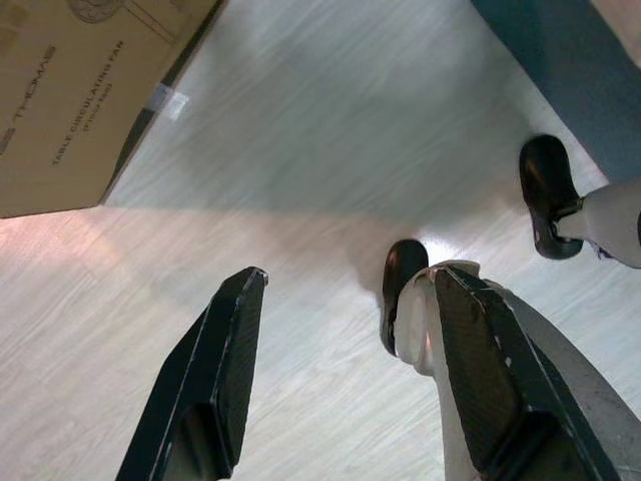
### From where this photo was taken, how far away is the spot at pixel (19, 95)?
0.400 m.

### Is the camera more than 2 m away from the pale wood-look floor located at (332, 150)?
Nope.

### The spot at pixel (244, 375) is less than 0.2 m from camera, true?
Yep.

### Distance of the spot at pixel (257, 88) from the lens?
0.630 m.

